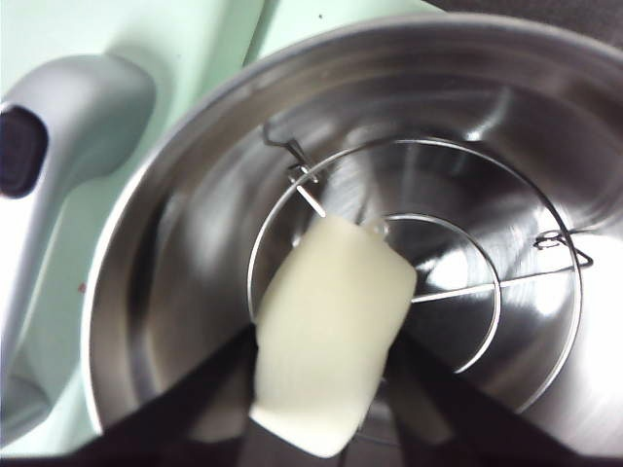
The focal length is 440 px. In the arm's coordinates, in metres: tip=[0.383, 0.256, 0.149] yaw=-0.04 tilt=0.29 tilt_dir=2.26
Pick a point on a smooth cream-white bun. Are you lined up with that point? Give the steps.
Smooth cream-white bun: pixel (331, 331)
Going straight down, the gripper lands at: (322, 337)
Error right in the picture ≈ 0.005 m
Error up in the picture ≈ 0.009 m
Picture right, in the arm's axes = (cos(yaw), sin(yaw)) = (cos(-0.04), sin(-0.04)) = (0.999, -0.040)
Picture up, in the arm's axes = (-sin(yaw), cos(yaw)) = (0.040, 0.999)
Move = error right × picture right + error up × picture up = 0.005 × (0.999, -0.040) + 0.009 × (0.040, 0.999) = (0.005, 0.009) m
Goal = tip + move = (0.383, 0.256) + (0.005, 0.009) = (0.388, 0.265) m
Distance to move = √(0.005² + 0.009²) = 0.010 m
Lined up (within 0.02 m)? 0.010 < 0.02, so yes
